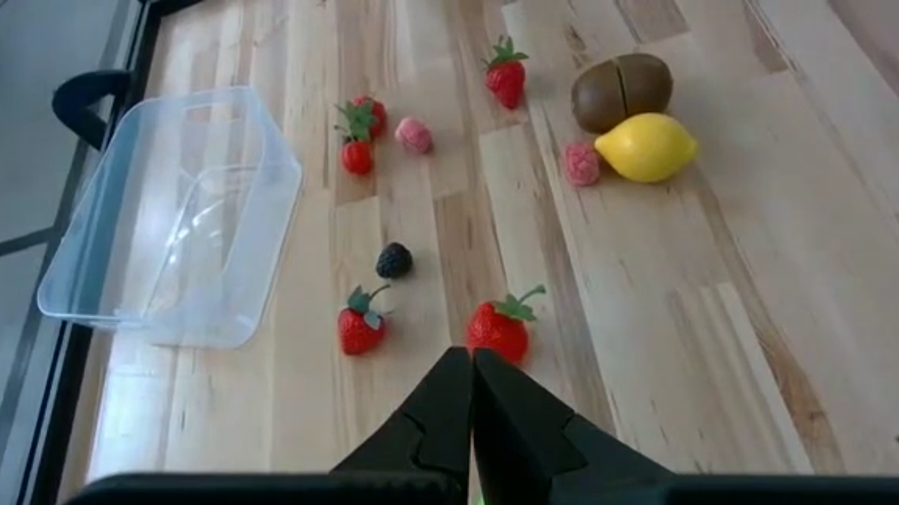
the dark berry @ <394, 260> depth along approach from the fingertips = 23.8 centimeters
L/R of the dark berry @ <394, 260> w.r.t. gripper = left
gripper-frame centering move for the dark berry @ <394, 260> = left by 3.7 centimeters, down by 4.7 centimeters
